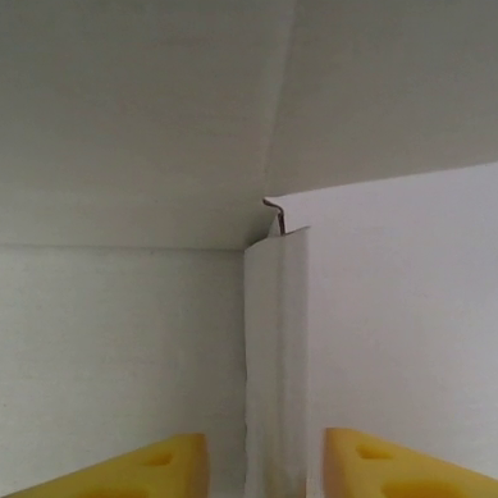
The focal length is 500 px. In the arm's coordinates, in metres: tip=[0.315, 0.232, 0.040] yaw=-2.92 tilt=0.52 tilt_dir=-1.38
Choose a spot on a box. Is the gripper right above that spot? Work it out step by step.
Box: at (19, 357)
Where the gripper would land: (267, 456)
Offset right in the picture ≈ -0.055 m
Offset up in the picture ≈ 0.016 m
Picture right, in the arm's axes = (cos(yaw), sin(yaw)) = (cos(-2.92), sin(-2.92)) = (-0.976, -0.220)
Picture up, in the arm's axes = (-sin(yaw), cos(yaw)) = (0.220, -0.976)
Move = offset right * picture right + offset up * picture up = -0.055 * (-0.976, -0.220) + 0.016 * (0.220, -0.976) = (0.057, -0.004) m
Goal = tip + move = (0.315, 0.232) + (0.057, -0.004) = (0.372, 0.228) m
Length of the move = sqrt(0.057^2 + (-0.004)^2) = 0.057 m
Lined up (within 0.02 m)? 0.057 >= 0.02, so no
